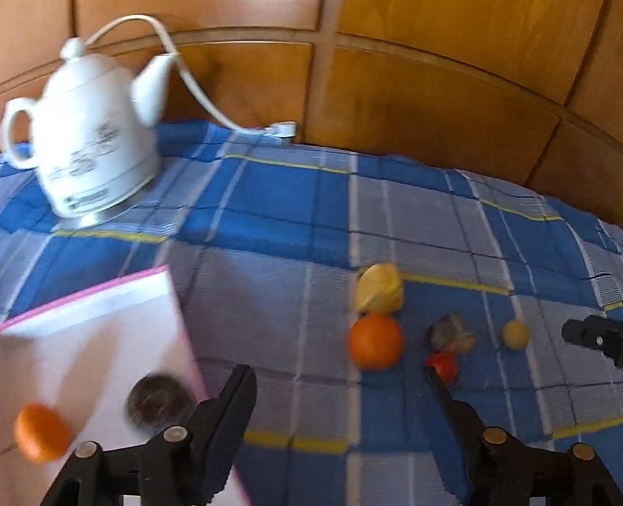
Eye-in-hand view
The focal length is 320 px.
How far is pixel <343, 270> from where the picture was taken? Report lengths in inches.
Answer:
Close to 11.2 in.
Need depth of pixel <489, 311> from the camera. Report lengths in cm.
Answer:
27.3 cm.
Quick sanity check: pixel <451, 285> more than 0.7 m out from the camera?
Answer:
No.
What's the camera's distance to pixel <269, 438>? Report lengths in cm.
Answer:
I'd estimate 17.8 cm.
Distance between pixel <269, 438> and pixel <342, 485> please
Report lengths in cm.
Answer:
Close to 5.5 cm.
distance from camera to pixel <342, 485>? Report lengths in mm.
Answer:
160 mm.
